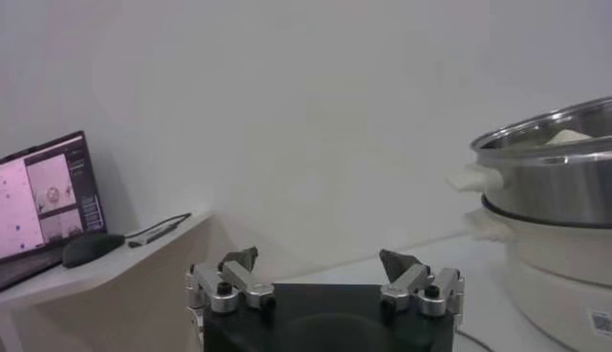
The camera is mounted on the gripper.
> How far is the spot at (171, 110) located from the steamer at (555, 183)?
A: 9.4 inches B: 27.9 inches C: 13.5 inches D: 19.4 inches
B
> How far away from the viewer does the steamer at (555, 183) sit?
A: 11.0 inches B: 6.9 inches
A
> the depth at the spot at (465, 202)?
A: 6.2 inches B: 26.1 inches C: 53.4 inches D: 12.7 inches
B
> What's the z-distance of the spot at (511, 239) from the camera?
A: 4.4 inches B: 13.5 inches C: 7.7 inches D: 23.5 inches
B
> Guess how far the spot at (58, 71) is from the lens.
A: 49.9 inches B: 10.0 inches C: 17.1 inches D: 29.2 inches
D
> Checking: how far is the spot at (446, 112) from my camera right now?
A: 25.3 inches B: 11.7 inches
A
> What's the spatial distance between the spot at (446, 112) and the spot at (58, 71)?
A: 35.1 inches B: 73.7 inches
A
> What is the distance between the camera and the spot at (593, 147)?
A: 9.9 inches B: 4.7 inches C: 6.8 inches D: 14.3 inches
A
